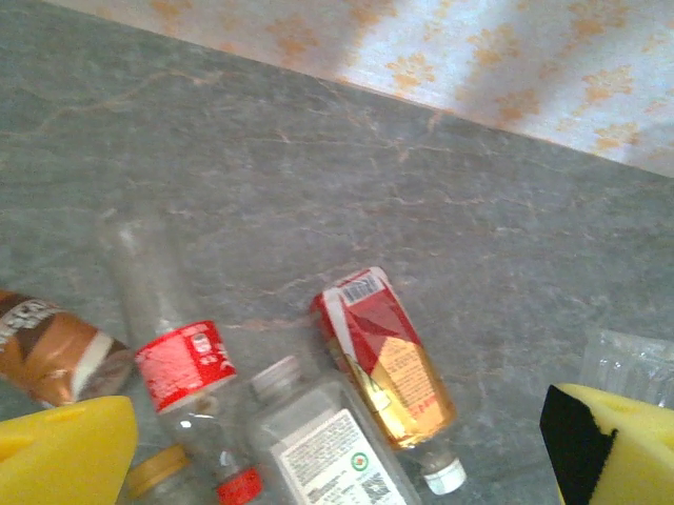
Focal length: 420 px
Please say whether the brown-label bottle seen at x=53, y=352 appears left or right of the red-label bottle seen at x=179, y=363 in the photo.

Left.

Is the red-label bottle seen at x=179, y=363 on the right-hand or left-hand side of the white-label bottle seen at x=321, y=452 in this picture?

Left.

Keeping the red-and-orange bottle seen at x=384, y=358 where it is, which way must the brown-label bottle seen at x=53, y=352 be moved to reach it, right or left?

Right.

